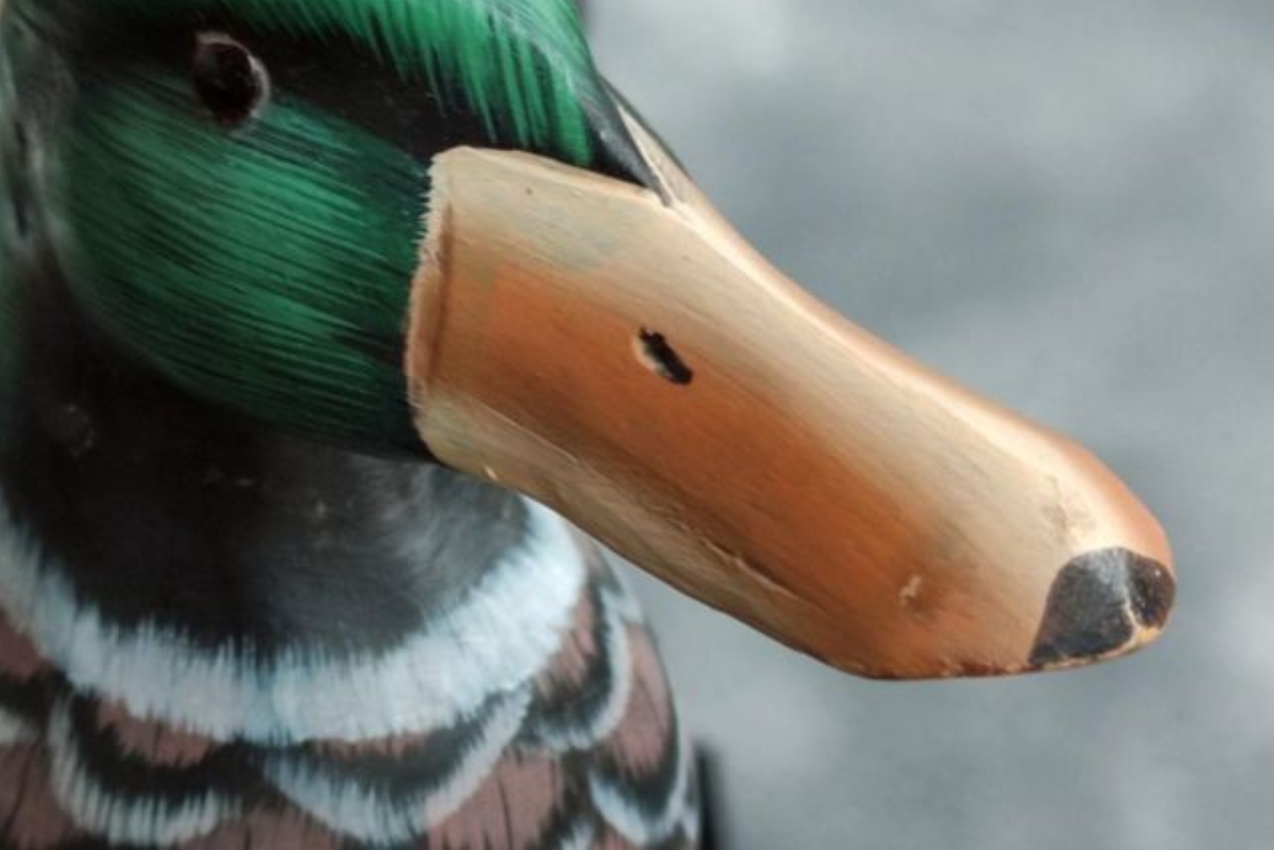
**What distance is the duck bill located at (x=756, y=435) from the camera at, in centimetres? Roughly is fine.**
About 23 cm.

